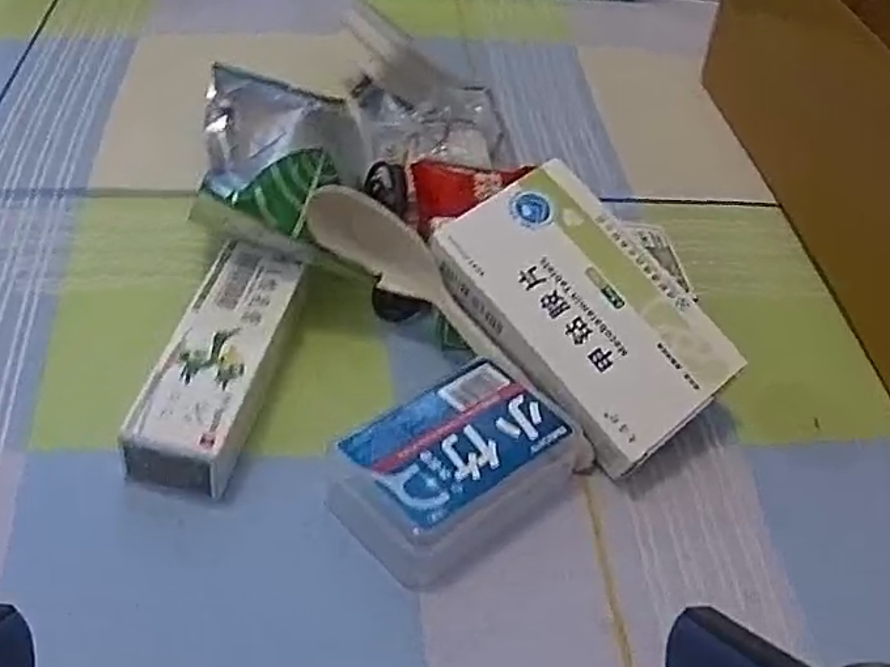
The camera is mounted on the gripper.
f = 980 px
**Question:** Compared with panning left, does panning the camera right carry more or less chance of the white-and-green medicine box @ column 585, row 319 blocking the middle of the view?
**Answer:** more

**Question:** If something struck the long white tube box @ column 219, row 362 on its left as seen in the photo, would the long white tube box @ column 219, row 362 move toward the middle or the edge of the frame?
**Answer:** the middle

